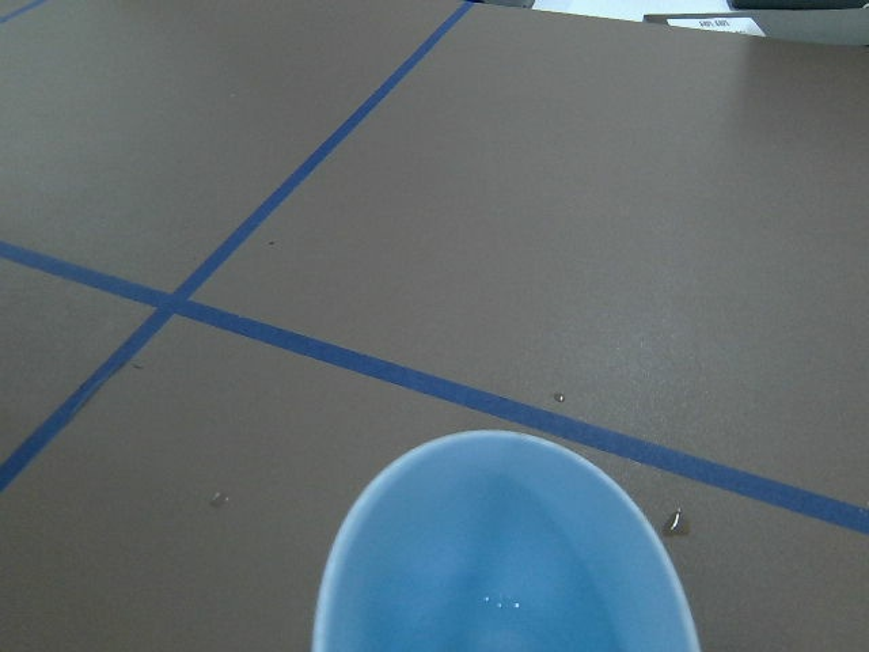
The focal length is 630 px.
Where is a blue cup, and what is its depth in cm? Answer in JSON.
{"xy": [493, 542], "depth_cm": 16.3}
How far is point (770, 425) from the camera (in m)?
0.247
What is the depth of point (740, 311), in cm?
28.8
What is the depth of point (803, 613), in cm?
19.9
